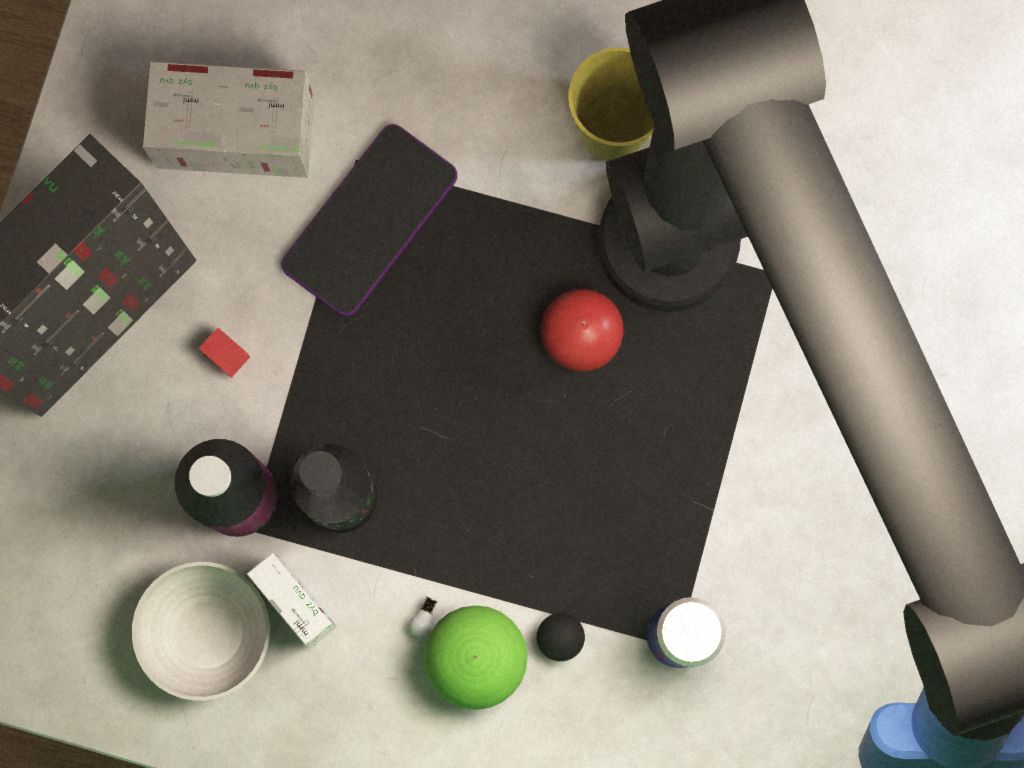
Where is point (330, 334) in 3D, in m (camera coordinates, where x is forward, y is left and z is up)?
(1.918, 0.153, 0.042)

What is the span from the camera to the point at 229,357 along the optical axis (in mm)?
1890

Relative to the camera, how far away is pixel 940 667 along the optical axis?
4.767 ft

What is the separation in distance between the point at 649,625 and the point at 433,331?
30.5 cm

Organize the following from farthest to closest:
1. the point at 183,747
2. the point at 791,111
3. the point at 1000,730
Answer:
the point at 183,747, the point at 1000,730, the point at 791,111

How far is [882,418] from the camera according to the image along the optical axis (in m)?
1.421

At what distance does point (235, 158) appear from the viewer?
6.162 ft

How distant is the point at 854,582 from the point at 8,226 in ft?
2.463

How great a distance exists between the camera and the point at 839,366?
1417 millimetres

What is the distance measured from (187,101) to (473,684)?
527 millimetres

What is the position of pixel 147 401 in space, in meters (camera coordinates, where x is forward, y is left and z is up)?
(1.910, 0.305, -0.015)

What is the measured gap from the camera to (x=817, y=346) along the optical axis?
1.420 meters

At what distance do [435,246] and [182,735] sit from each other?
45.8 centimetres

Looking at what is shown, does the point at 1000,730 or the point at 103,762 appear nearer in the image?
the point at 1000,730

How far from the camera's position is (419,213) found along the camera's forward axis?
6.310 feet

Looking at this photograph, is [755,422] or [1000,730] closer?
[1000,730]

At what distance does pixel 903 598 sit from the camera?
1892mm
